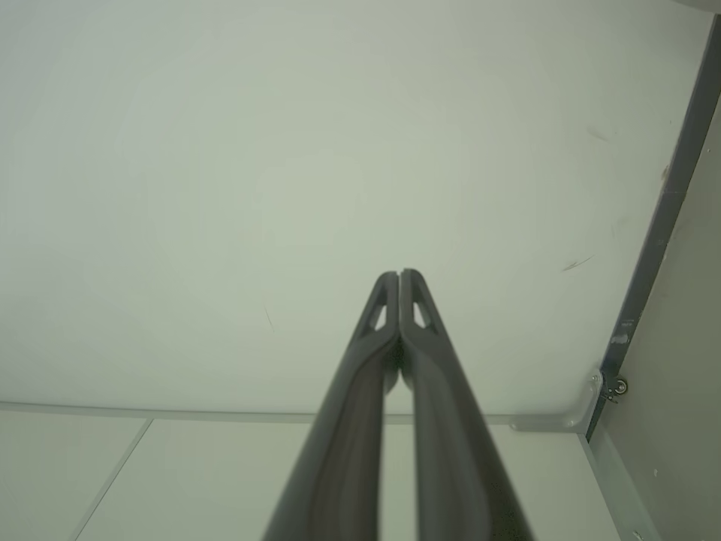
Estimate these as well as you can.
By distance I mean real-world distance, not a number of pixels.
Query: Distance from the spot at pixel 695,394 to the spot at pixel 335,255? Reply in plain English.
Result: 76.4 cm or so.
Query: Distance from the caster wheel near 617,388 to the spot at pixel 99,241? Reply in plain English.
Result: 125.8 cm or so.
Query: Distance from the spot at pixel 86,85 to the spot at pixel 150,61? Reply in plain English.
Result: 12.8 cm or so.
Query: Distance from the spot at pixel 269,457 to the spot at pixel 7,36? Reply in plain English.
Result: 99.4 cm or so.
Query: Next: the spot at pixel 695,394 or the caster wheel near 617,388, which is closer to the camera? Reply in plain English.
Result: The spot at pixel 695,394 is closer.
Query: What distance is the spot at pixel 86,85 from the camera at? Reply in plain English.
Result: The spot at pixel 86,85 sits about 66.4 cm away.
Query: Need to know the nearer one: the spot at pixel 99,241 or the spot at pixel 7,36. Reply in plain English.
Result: Going with the spot at pixel 7,36.
